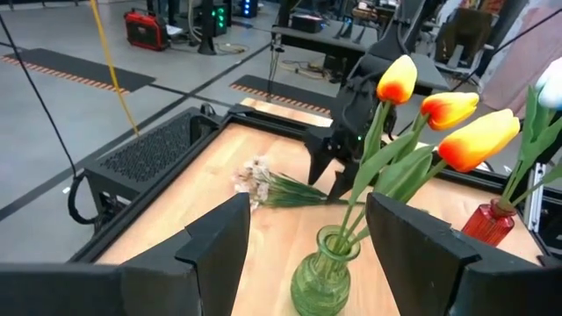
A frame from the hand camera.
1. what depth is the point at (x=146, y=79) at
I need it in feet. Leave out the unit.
9.8
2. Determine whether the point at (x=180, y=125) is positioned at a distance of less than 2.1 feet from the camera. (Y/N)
N.
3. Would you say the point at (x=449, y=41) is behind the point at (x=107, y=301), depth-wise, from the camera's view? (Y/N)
Y.
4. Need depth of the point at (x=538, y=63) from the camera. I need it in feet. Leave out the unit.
10.7
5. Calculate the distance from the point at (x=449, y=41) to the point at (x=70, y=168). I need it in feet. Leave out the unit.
12.5
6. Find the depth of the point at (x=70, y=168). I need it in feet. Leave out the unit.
5.6
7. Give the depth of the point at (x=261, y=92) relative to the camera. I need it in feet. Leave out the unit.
10.3
